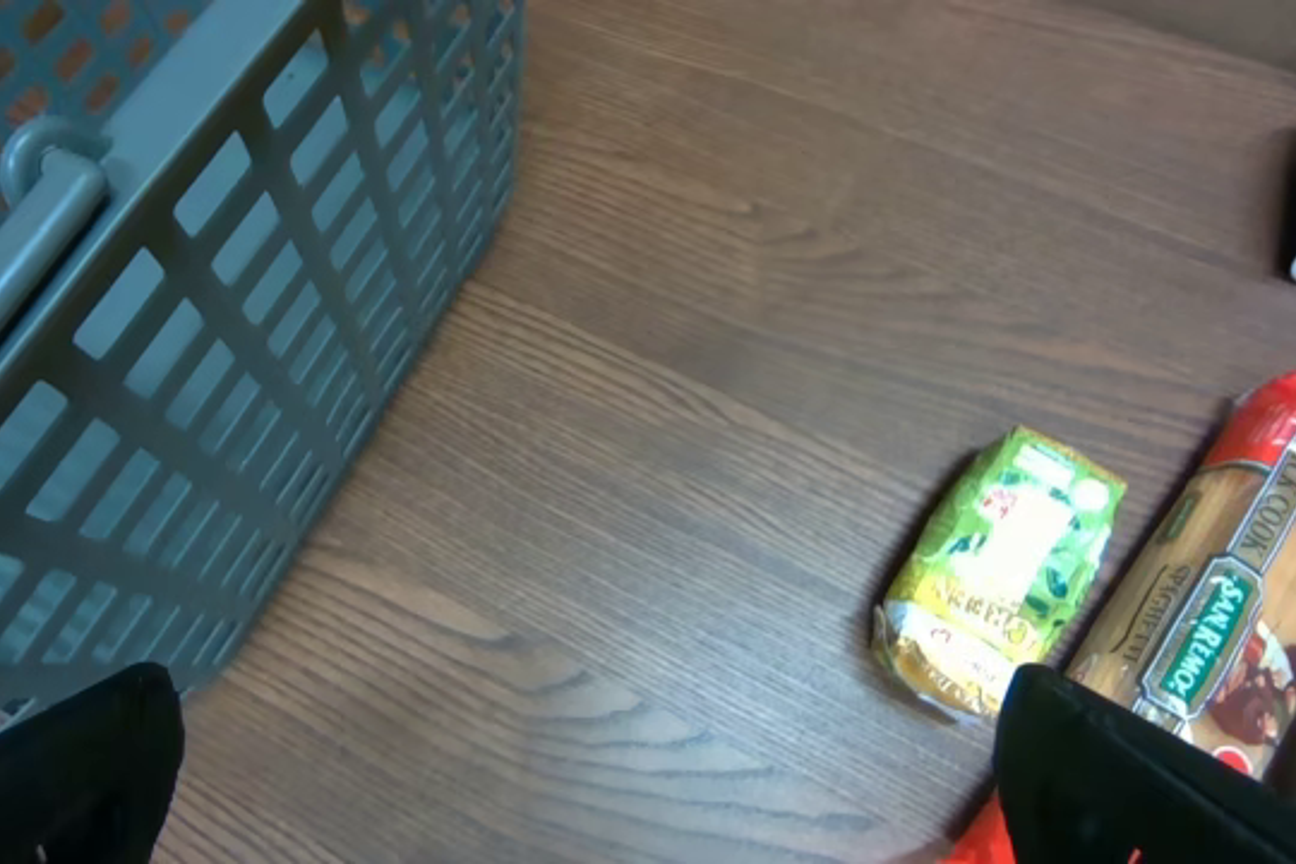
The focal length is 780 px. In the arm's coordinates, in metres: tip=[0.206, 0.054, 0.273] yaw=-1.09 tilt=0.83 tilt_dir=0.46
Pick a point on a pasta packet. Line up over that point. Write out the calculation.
Pasta packet: at (1220, 627)
Where the gripper would land: (555, 731)
Offset right in the image ≈ 0.285 m
Offset up in the image ≈ 0.043 m
Image right, in the arm's axes = (cos(yaw), sin(yaw)) = (cos(-1.09), sin(-1.09)) = (0.462, -0.887)
Image up, in the arm's axes = (-sin(yaw), cos(yaw)) = (0.887, 0.462)
Move = offset right × image right + offset up × image up = 0.285 × (0.462, -0.887) + 0.043 × (0.887, 0.462) = (0.170, -0.233) m
New position = tip + move = (0.206, 0.054) + (0.170, -0.233) = (0.376, -0.179) m
Length of the move = √(0.170² + (-0.233)²) = 0.288 m
Lined up to begin with (within 0.02 m)? 0.288 ≥ 0.02, so no
